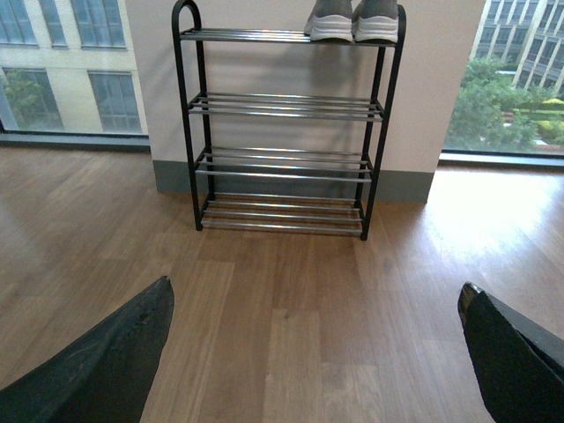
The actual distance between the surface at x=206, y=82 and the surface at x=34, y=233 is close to 26.1 inches.
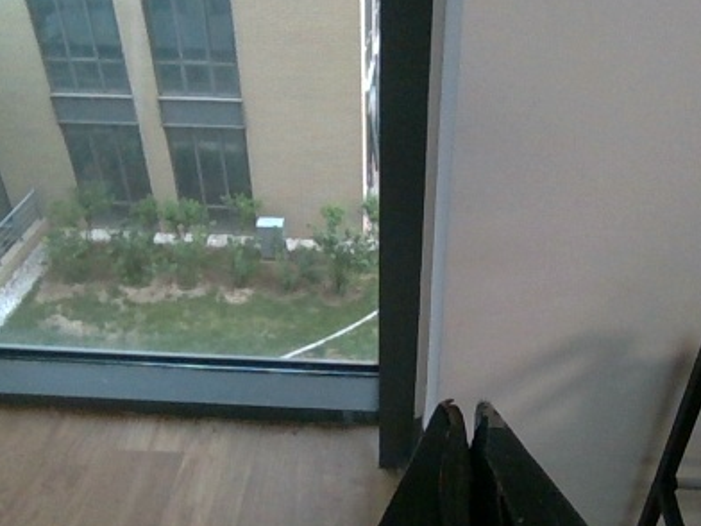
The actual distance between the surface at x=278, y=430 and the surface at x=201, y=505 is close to 6.3 inches.
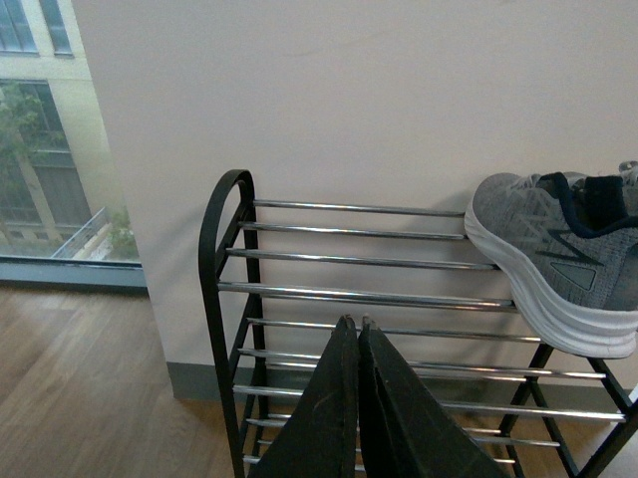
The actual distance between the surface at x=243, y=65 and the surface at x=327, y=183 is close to 6.9 inches.
